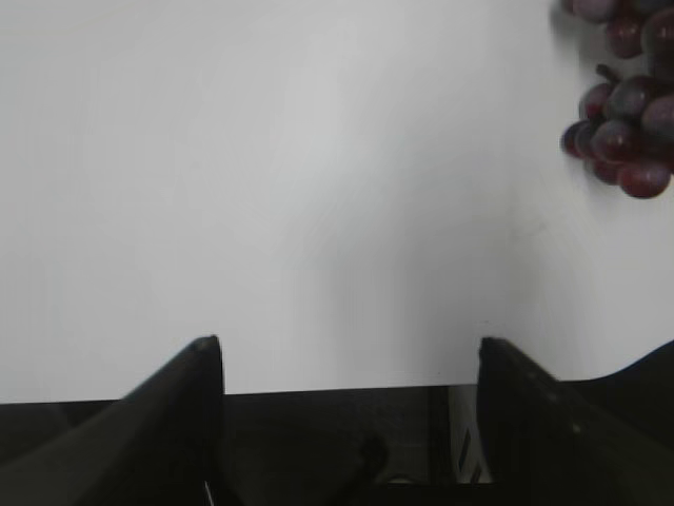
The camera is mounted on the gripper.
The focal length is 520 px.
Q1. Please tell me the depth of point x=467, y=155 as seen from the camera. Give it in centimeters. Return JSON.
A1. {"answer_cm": 27.3}

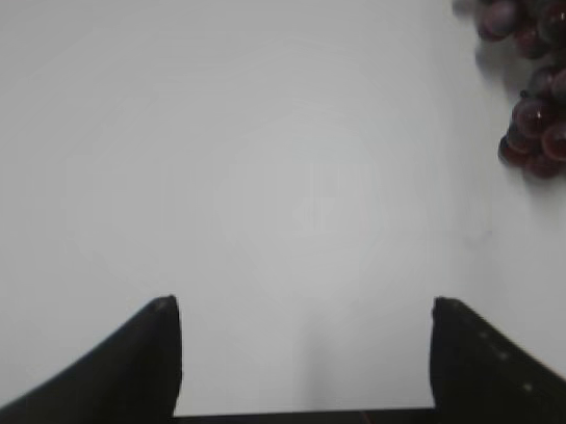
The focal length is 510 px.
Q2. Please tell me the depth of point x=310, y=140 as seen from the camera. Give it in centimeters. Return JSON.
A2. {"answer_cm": 31.1}

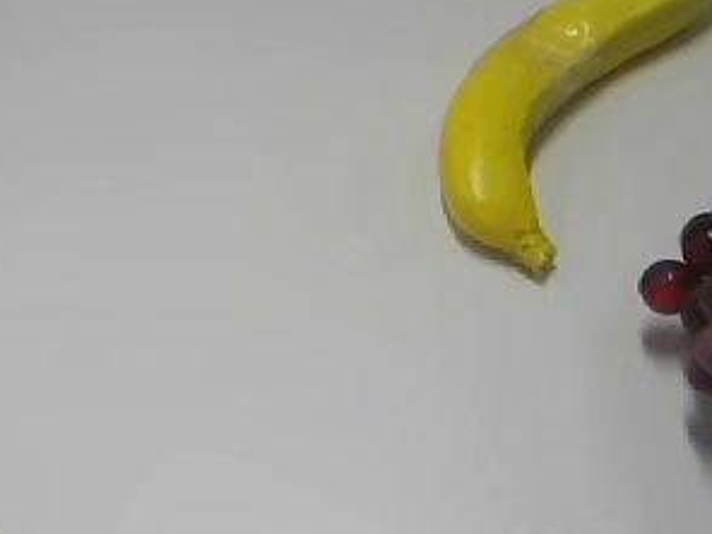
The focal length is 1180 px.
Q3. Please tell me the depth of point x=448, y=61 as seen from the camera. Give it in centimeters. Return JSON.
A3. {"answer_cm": 52.4}

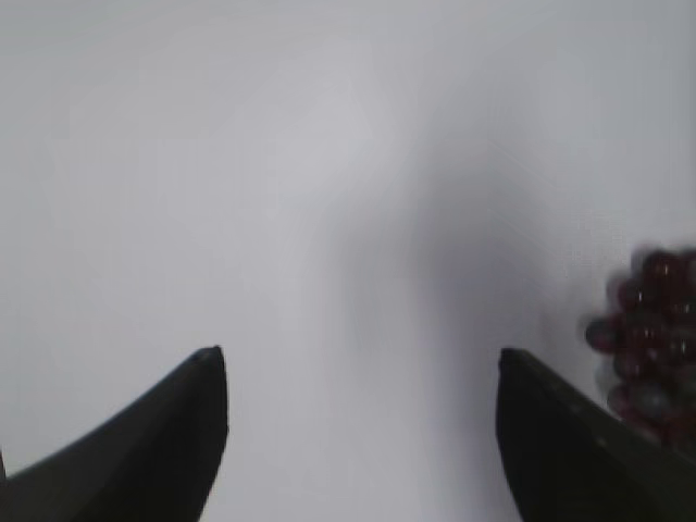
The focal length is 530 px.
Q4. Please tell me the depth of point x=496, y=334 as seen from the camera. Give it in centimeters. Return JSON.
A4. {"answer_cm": 29.2}

